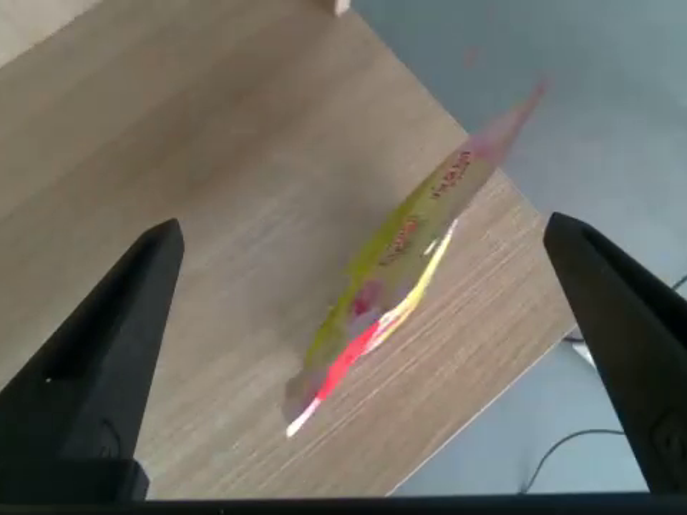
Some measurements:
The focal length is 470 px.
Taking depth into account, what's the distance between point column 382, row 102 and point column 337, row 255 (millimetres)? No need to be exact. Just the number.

145

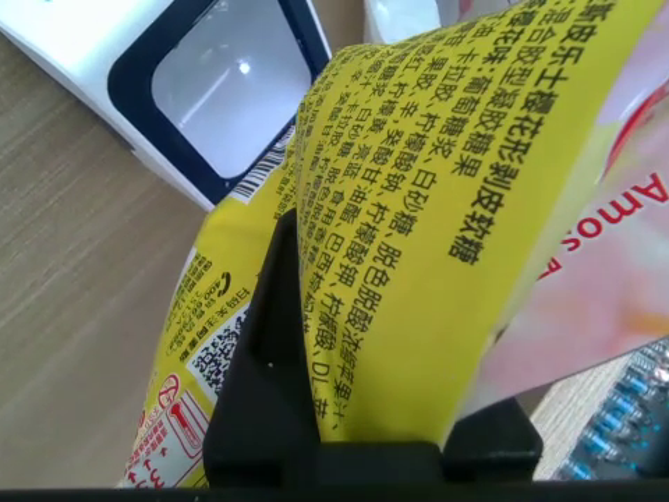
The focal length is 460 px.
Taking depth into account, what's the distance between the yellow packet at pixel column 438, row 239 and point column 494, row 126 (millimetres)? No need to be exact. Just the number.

17

